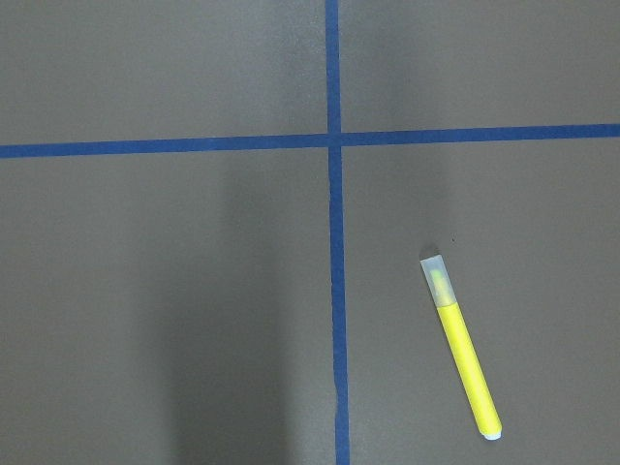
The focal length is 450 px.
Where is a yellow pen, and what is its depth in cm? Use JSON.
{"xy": [482, 407], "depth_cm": 32.0}
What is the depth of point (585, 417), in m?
0.325
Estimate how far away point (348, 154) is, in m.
0.340
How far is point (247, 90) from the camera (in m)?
0.345
